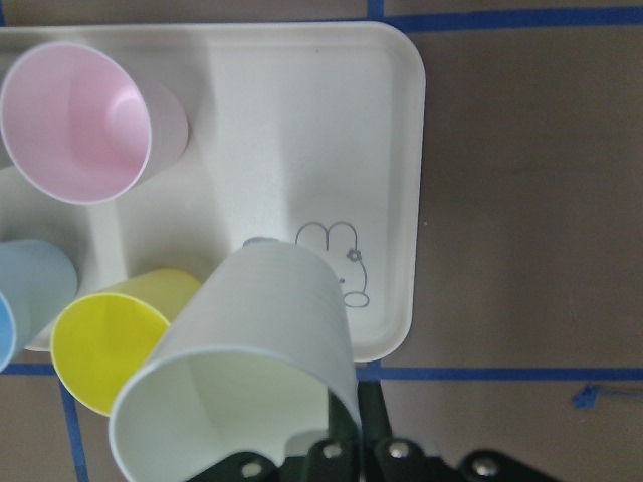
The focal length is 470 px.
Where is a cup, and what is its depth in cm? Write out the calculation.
Pixel: (105, 333)
Edge pixels: (67, 387), (149, 272)
Span in pixels = √((149 - 67)² + (387 - 272)²) = 141 px
Physical span ≈ 8.1 cm
Distance from the camera = focal length · physical span / span in pixels = 470 · 8.1 / 141 = 27.0 cm
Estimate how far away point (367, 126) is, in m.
0.298
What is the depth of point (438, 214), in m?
0.313
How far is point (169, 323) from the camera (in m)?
0.253
